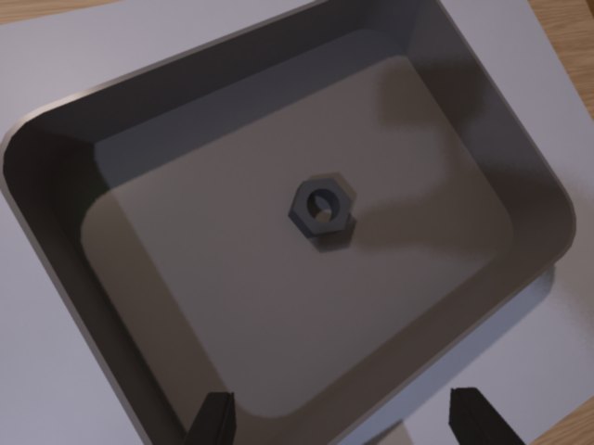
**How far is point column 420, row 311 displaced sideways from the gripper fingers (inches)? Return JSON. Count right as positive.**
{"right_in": 3}

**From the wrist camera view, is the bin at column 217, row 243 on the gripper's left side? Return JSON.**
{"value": true}

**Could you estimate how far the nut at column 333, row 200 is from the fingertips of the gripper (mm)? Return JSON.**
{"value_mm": 177}

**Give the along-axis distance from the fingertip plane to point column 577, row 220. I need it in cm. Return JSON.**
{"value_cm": 24}

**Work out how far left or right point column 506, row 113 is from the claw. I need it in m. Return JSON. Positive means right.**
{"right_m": 0.14}

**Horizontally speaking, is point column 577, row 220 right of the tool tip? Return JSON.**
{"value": true}

